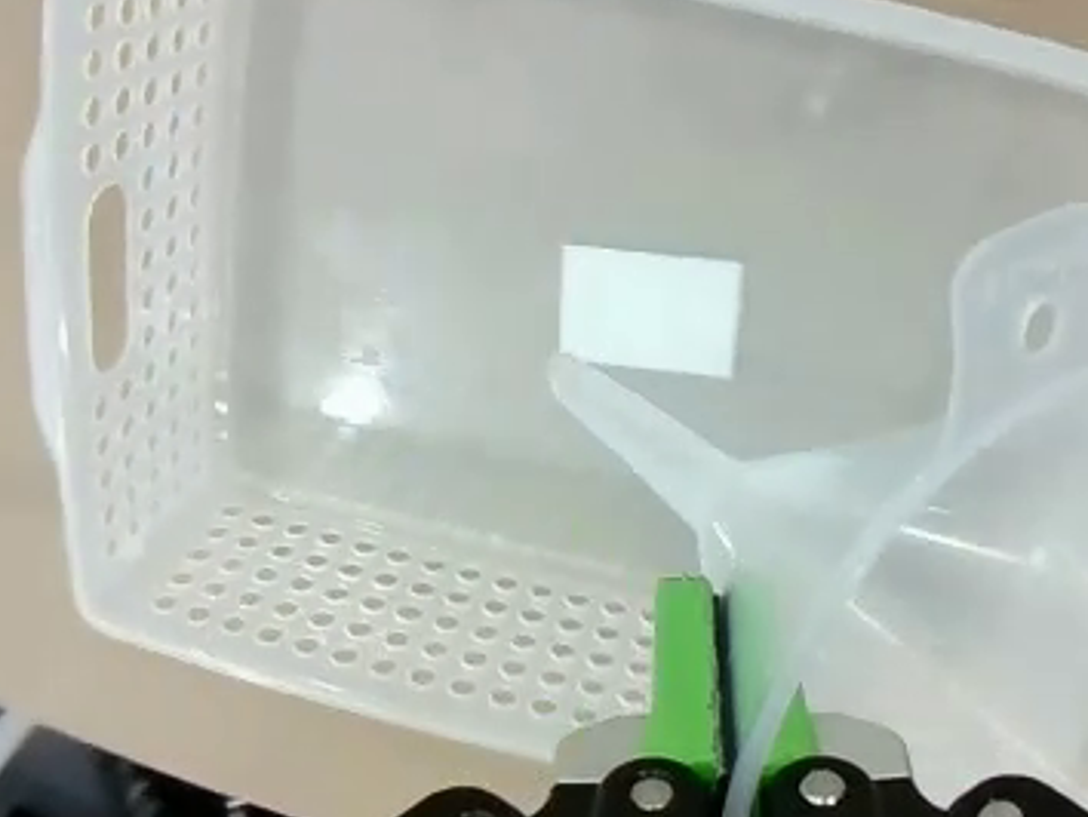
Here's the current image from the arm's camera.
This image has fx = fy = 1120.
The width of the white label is 3 cm.
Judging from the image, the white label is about 5 cm long.
